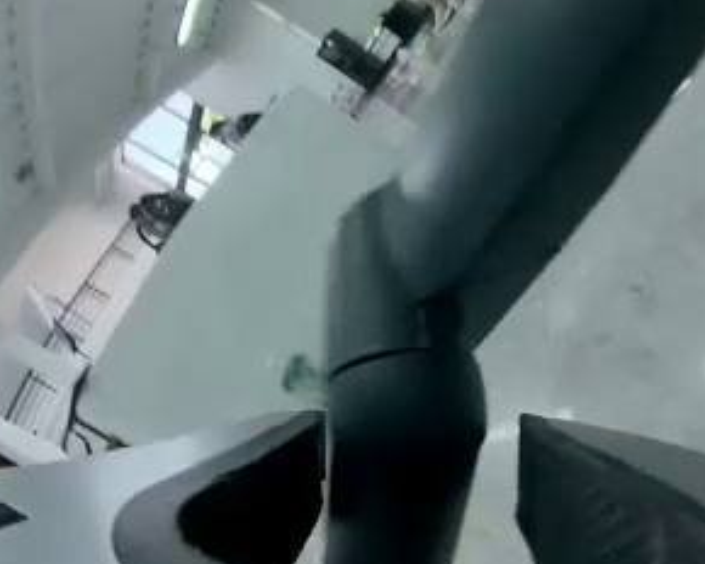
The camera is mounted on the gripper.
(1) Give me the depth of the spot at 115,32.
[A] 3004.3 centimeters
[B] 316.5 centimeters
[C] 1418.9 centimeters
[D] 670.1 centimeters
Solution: B
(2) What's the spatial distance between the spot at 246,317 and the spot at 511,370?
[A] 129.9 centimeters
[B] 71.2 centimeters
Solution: B
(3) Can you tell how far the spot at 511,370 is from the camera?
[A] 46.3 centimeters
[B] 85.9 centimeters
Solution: A
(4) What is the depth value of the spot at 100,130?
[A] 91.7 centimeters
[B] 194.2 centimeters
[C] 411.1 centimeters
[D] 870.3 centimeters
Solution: C
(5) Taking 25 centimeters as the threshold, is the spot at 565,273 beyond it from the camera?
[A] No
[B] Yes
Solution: B
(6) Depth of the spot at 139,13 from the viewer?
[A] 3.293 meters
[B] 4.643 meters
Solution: A
